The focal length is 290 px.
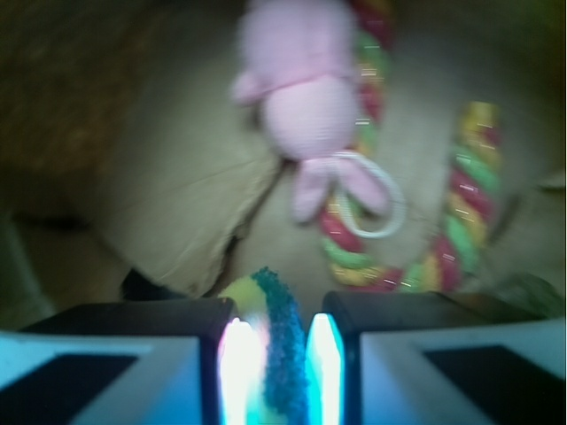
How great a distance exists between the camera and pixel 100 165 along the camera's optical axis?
0.160m

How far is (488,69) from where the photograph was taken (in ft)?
0.403

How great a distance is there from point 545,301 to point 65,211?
0.746 ft

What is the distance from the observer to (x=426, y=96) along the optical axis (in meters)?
0.135

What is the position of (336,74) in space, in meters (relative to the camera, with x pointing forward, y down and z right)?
(0.105, -0.052, 0.024)

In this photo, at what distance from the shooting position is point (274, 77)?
10.7 centimetres

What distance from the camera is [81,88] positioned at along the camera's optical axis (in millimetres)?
140

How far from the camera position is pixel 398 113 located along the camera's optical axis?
0.138 metres

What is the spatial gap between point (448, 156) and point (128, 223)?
165 millimetres

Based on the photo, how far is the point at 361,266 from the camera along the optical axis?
0.427ft

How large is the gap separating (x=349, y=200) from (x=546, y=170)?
9.5 centimetres

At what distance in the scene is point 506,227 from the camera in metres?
0.123

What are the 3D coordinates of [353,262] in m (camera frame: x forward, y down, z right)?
(0.130, 0.020, 0.037)

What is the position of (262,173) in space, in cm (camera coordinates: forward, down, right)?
(14.4, -2.1, -0.3)

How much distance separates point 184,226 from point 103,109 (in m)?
0.078

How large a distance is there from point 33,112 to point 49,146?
19mm

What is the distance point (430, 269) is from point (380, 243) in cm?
2.5

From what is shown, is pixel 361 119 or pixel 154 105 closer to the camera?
pixel 361 119

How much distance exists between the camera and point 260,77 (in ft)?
0.358
